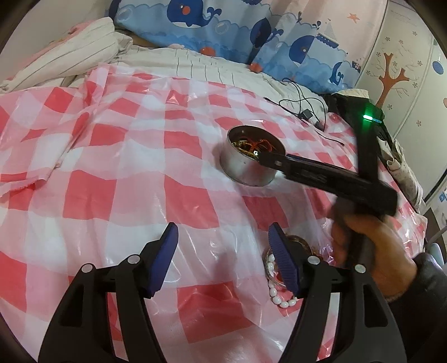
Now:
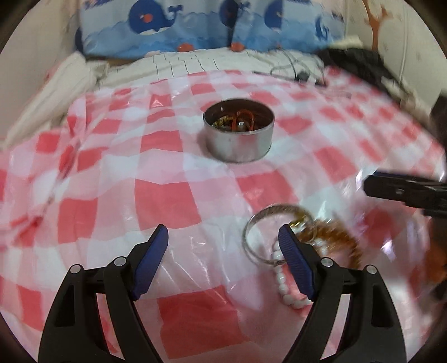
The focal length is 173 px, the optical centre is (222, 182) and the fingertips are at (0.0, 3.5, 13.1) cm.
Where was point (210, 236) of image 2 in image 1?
[224, 240]
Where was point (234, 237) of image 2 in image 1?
[243, 244]
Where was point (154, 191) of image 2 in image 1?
[179, 190]
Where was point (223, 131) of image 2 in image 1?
[241, 153]
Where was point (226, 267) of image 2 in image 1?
[237, 267]
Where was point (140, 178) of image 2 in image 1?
[164, 173]
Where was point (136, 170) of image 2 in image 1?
[160, 164]
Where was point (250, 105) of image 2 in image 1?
[267, 136]
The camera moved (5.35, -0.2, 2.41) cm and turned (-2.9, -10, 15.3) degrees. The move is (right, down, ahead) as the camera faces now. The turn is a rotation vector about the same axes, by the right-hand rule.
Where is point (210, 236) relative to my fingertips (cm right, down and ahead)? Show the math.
Match in image 1: (224, 240)
Lens distortion: small
With the camera's turn undone = (224, 240) rotated by (2.9, 10, -15.3) degrees = (268, 225)
Parallax in x = 268 − 210 = 58 px
Pixels from centre = 268 − 222 = 46 px
Depth = (focal length × move right − pixels from centre × move ahead) / parallax = (173 × 5.35 − 46 × 2.41) / 58 = (925.55 − 110.86) / 58 = 814.69 / 58 = 14.0 cm
Right of the camera ≈ -1.0 cm
Down from the camera ≈ 4.6 cm
From the fingertips = (right, down, depth) − fingertips = (-1.0, 4.6, 14.0) − (0.0, 3.5, 13.1) = (-1.0, 1.1, 0.9) cm
Between the fingers? maybe
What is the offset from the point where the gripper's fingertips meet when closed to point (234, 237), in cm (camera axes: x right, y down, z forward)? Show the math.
Match in image 1: (243, 244)
Lens distortion: small
With the camera's turn undone = (243, 244) rotated by (2.9, 10, -15.3) degrees = (289, 225)
Parallax in x = 289 − 234 = 55 px
Pixels from centre = 289 − 222 = 67 px
Depth = (focal length × move right − pixels from centre × move ahead) / parallax = (173 × 5.35 − 67 × 2.41) / 55 = (925.55 − 161.47) / 55 = 764.08 / 55 = 13.9 cm
Right of the camera ≈ 1.0 cm
Down from the camera ≈ 4.6 cm
From the fingertips = (right, down, depth) − fingertips = (1.0, 4.6, 13.9) − (0.0, 3.5, 13.1) = (1.0, 1.1, 0.8) cm
Between the fingers? maybe
